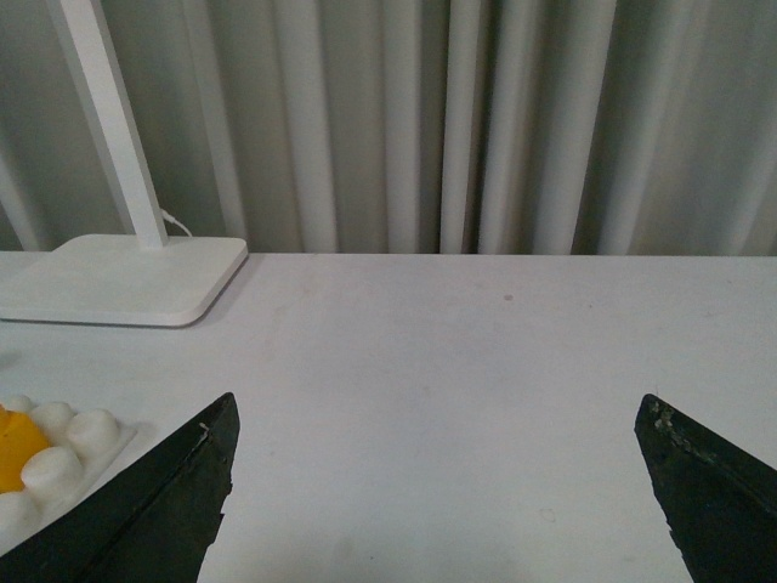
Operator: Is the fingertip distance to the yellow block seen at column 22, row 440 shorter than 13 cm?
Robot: No.
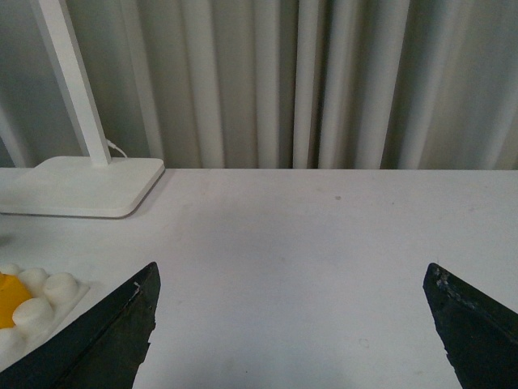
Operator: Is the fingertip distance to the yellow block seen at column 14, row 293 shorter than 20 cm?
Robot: No.
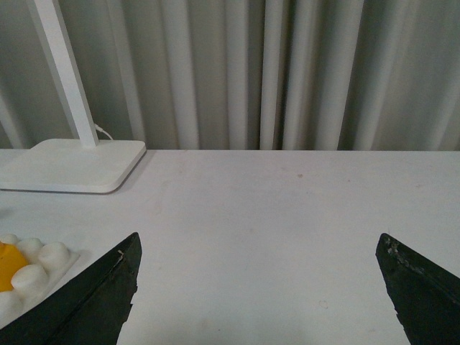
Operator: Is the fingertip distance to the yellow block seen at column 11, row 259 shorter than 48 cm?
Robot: Yes.
